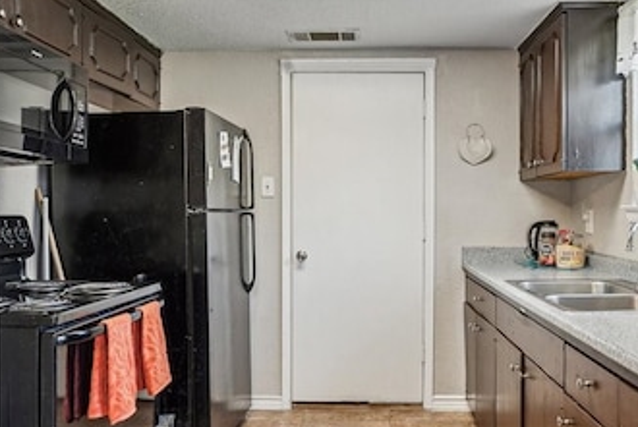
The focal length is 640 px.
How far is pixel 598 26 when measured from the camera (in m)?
2.94

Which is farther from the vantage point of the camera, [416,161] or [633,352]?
[416,161]

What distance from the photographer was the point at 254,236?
386 cm

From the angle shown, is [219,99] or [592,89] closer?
[592,89]

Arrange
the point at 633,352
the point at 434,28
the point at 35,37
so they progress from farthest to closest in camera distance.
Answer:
the point at 434,28, the point at 35,37, the point at 633,352

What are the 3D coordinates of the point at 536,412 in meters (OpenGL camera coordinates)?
(0.75, -0.68, -2.14)

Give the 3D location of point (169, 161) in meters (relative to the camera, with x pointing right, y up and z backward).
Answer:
(-0.67, 0.23, -2.94)

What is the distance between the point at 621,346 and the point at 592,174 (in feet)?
6.71

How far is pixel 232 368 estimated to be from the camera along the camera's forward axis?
3425mm

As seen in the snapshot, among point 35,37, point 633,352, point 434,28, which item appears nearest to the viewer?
point 633,352

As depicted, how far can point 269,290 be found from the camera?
12.8 ft

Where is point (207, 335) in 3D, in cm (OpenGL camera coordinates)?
(-51, -57, -302)

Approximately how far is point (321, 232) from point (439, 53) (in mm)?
1289

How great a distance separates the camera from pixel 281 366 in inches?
153

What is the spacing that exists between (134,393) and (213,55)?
7.46 feet

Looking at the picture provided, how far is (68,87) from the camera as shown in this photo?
7.40 ft

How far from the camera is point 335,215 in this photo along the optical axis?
3906mm

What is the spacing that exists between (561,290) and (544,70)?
117cm

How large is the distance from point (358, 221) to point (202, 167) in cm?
123

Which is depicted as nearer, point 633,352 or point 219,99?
point 633,352

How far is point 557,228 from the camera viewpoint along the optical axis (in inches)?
143

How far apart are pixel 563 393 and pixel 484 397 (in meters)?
1.35

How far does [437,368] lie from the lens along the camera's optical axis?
3824 millimetres
